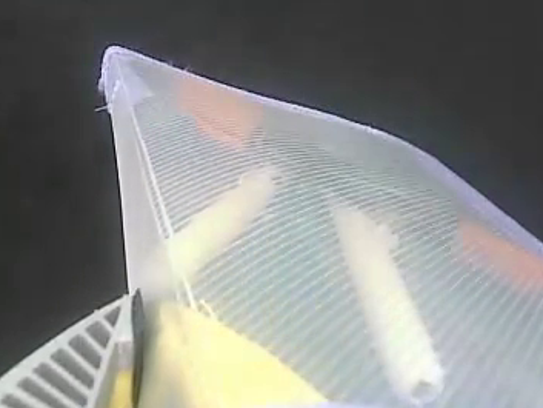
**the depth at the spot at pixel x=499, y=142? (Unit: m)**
Approximately 0.352 m.

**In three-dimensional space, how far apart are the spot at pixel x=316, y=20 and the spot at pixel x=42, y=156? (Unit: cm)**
Straight line: 14.6 cm.

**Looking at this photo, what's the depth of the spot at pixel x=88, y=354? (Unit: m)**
Maybe 0.113 m.

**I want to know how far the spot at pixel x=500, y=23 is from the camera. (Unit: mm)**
The camera is 360 mm from the spot at pixel x=500, y=23.

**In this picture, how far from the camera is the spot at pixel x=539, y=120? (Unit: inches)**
That's 14.1 in.

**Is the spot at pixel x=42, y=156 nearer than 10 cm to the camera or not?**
No.

